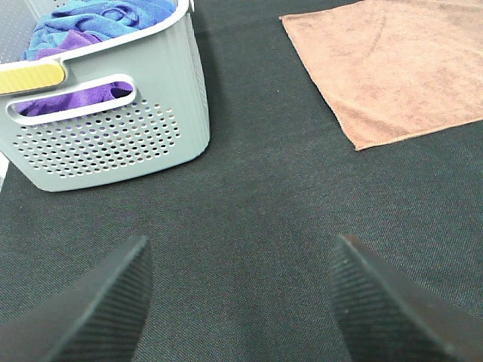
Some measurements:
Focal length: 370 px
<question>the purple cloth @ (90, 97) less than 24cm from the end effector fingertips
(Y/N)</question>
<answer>N.</answer>
